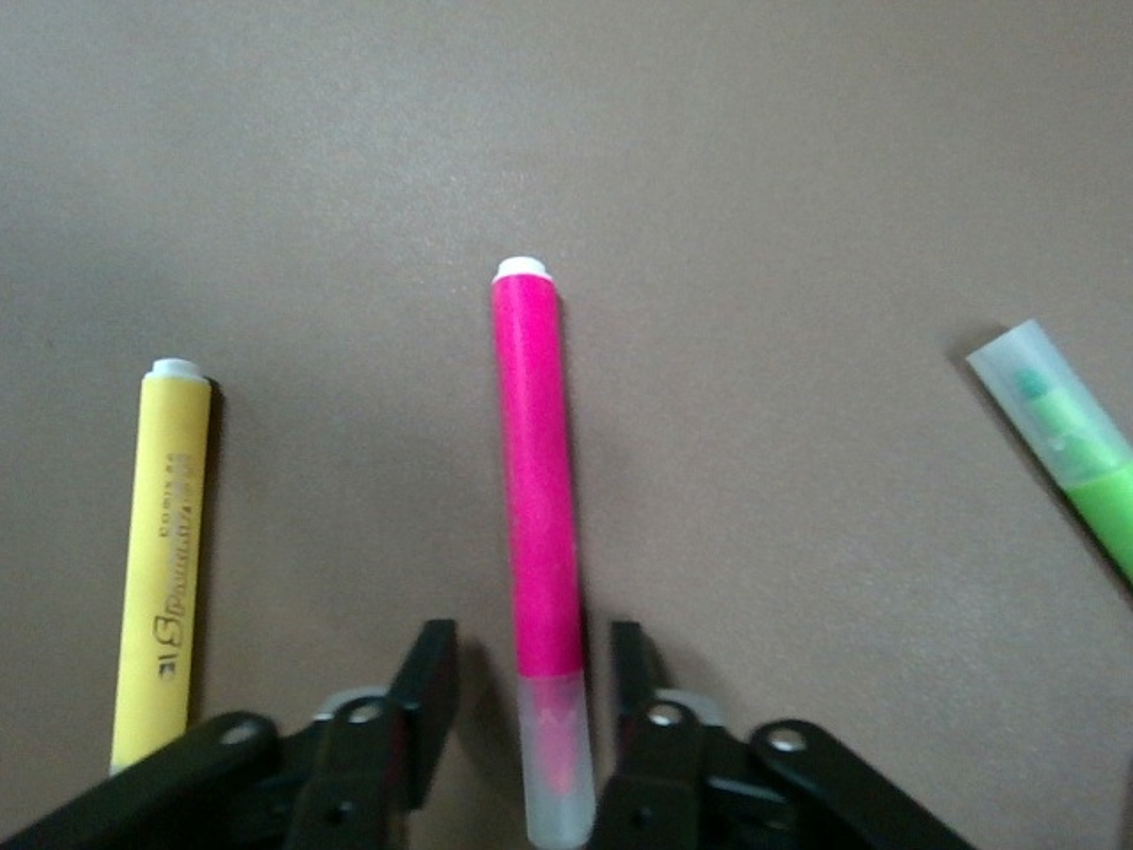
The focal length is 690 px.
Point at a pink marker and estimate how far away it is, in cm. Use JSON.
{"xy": [524, 300], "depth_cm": 16.0}
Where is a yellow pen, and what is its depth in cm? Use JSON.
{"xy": [154, 659], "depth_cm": 16.2}
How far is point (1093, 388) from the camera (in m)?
0.15
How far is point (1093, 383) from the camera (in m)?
0.15
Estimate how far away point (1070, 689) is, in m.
0.14
